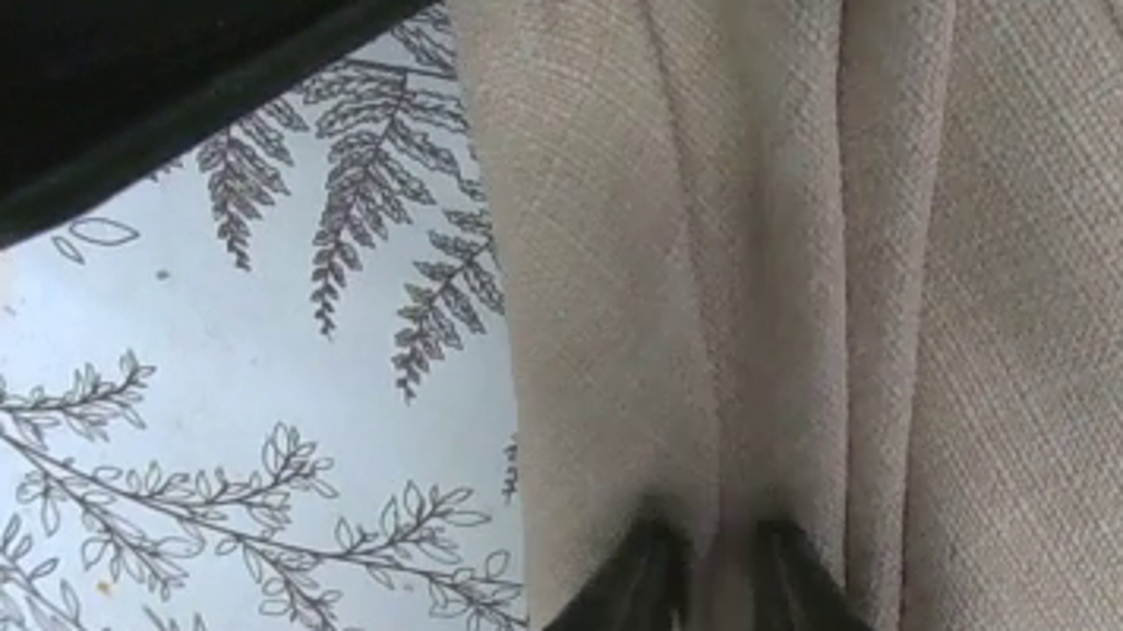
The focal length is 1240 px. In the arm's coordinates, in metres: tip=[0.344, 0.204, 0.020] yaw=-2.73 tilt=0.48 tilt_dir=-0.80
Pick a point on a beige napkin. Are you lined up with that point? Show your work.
Beige napkin: pixel (1121, 159)
Going straight down, the gripper lands at: (708, 555)
Error right in the picture ≈ 0.042 m
Error up in the picture ≈ 0.049 m
Picture right, in the arm's axes = (cos(yaw), sin(yaw)) = (cos(-2.73), sin(-2.73)) = (-0.916, -0.400)
Picture up, in the arm's axes = (-sin(yaw), cos(yaw)) = (0.400, -0.916)
Move = error right × picture right + error up × picture up = 0.042 × (-0.916, -0.400) + 0.049 × (0.400, -0.916) = (-0.019, -0.062) m
Goal = tip + move = (0.344, 0.204) + (-0.019, -0.062) = (0.325, 0.142) m
Length of the move = √((-0.019)² + (-0.062)²) = 0.065 m
Lined up (within 0.02 m)? 0.065 ≥ 0.02, so no
